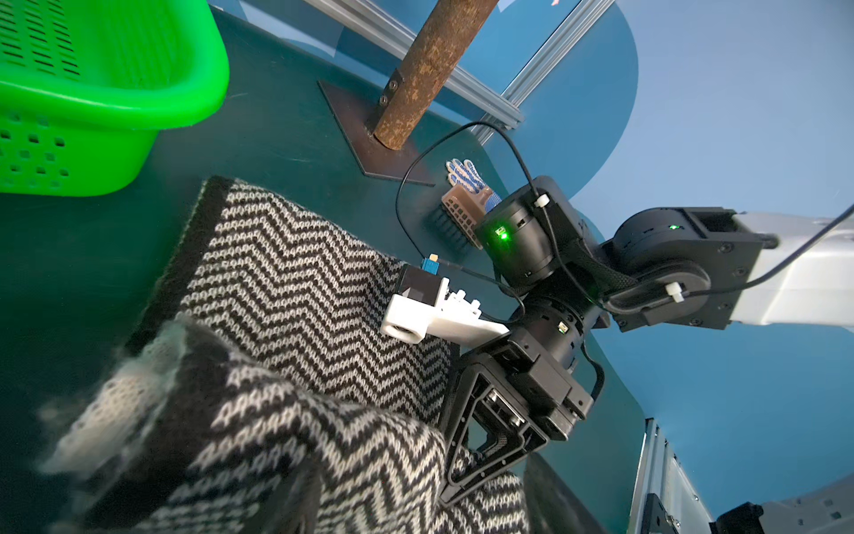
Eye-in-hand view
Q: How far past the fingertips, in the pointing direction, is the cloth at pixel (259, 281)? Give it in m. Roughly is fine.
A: approximately 0.11 metres
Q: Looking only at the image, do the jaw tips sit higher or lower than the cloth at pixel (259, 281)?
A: lower
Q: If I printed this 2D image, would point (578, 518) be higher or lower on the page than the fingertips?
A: lower
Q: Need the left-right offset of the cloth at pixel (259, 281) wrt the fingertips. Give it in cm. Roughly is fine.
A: left by 11 centimetres
